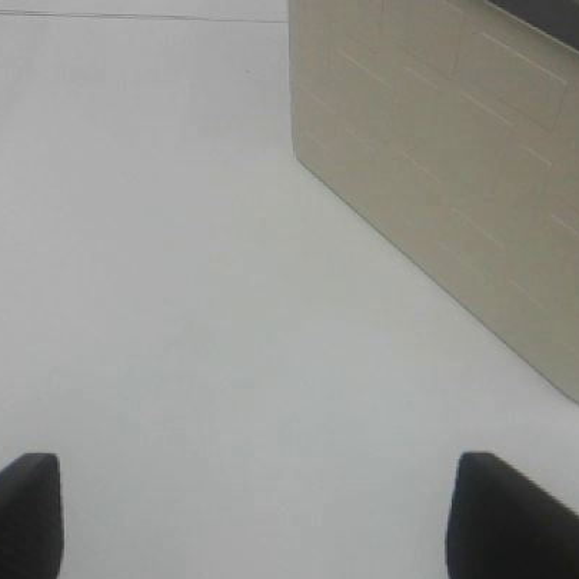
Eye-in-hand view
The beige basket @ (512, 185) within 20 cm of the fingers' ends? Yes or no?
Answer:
No
